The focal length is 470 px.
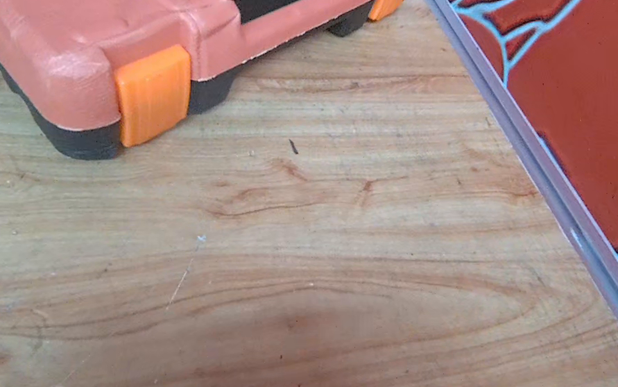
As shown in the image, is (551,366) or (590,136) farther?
(590,136)

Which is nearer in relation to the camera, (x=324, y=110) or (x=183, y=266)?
(x=183, y=266)

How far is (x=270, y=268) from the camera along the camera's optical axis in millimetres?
197

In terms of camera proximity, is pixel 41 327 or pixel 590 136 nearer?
pixel 41 327

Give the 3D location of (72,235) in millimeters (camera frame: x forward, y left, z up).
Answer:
(182, 96, -16)

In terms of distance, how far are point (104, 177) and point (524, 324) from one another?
195 mm

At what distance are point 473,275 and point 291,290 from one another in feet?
0.287

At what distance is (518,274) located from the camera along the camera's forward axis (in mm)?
232

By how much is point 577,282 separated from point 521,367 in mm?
61

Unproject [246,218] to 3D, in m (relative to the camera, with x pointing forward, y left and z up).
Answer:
(0.208, 0.029, -0.010)

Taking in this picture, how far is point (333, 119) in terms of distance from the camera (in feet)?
0.848

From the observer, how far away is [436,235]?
232 millimetres

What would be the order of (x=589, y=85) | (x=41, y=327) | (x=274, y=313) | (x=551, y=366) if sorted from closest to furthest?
(x=41, y=327) → (x=274, y=313) → (x=551, y=366) → (x=589, y=85)

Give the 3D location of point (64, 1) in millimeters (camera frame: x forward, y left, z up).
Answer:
(178, 100, 73)

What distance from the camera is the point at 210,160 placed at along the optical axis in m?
0.221

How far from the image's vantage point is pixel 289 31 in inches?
9.50

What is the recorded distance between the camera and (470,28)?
442 millimetres

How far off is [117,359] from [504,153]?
0.749 ft

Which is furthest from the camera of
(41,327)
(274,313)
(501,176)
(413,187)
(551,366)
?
(501,176)

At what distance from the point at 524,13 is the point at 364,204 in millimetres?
254

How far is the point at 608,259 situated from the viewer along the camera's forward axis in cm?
32.5

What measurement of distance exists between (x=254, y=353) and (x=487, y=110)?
0.207 meters

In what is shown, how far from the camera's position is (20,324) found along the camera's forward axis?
0.159 meters
